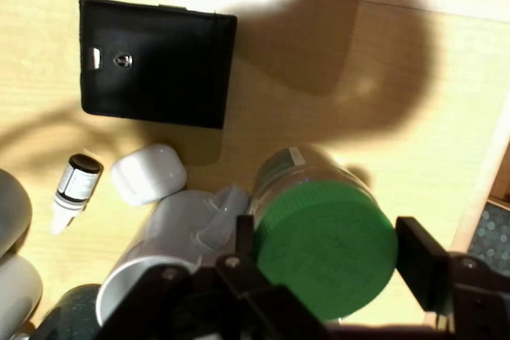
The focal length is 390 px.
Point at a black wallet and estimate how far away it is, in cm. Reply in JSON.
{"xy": [156, 64], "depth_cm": 28.4}
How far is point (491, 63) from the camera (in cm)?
30.7
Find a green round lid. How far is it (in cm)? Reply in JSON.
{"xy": [329, 252], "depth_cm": 15.1}
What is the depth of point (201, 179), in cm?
34.4
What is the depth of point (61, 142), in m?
0.332
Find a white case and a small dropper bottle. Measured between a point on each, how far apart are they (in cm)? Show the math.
White case: pixel (149, 174), depth ≈ 32.4 cm
Small dropper bottle: pixel (77, 182), depth ≈ 31.8 cm
Difference in the image plane ≈ 5.7 cm
Depth difference = 32.4 − 31.8 = 0.6 cm
Total distance = √(difference in the image plane² + depth difference²) = √(5.7² + 0.6²) = 5.7 cm
